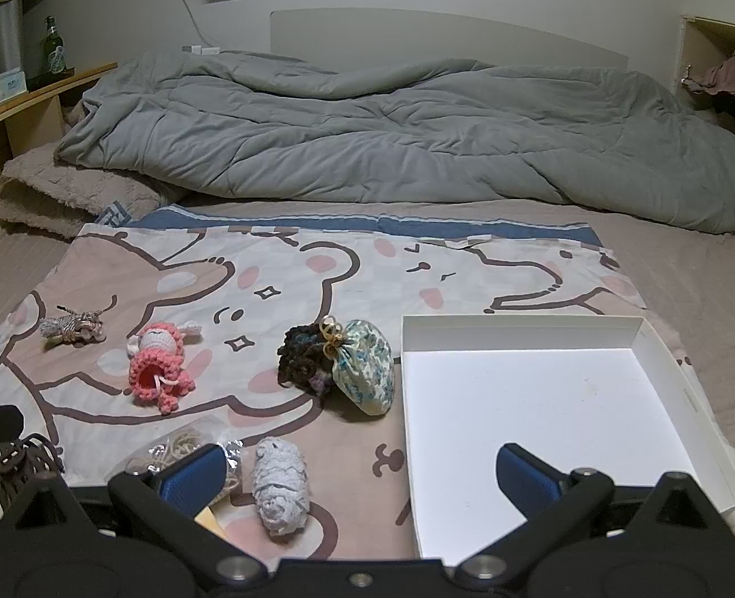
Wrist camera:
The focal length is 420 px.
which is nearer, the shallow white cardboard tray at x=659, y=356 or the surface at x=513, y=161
the shallow white cardboard tray at x=659, y=356
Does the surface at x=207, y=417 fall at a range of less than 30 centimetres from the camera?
no
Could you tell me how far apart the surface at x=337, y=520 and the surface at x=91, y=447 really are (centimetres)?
27.2 centimetres
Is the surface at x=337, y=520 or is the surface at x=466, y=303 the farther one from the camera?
the surface at x=466, y=303
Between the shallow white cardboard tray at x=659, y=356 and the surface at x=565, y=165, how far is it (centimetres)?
55.5 centimetres
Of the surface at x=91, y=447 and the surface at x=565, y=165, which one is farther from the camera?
the surface at x=565, y=165
